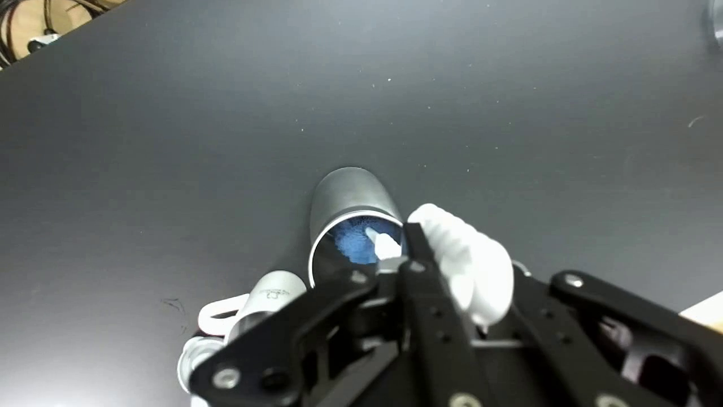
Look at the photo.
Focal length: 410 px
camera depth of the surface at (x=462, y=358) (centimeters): 8.1
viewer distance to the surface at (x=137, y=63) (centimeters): 47.8
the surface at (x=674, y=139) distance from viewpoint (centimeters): 55.2
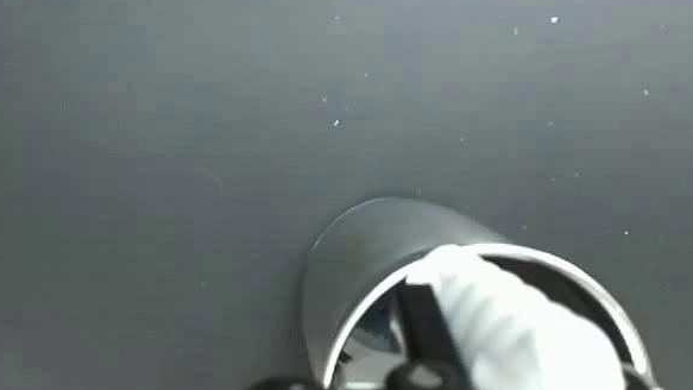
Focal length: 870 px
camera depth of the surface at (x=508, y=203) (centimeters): 45.7
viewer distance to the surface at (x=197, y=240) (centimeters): 44.9
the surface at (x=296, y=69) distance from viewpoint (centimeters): 44.8
